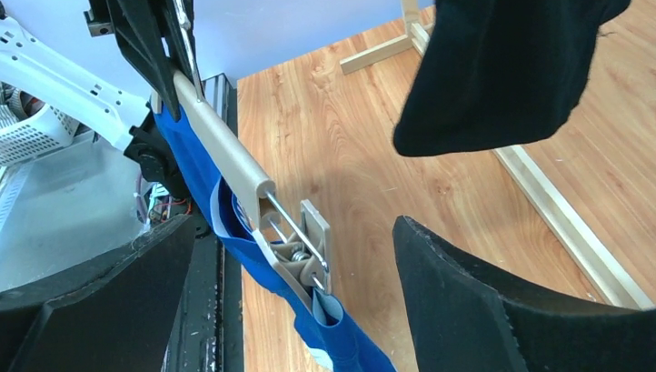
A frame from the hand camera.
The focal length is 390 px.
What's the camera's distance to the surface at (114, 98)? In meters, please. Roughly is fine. It's about 0.48 meters away.
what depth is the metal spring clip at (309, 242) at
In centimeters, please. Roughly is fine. 15 centimeters from the camera.
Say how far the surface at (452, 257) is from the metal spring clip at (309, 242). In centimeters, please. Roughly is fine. Estimated: 6 centimeters.
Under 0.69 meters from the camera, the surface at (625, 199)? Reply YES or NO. YES
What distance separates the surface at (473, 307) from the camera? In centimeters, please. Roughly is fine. I'd estimate 8 centimeters.
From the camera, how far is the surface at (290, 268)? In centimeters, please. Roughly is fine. Depth: 16 centimeters.
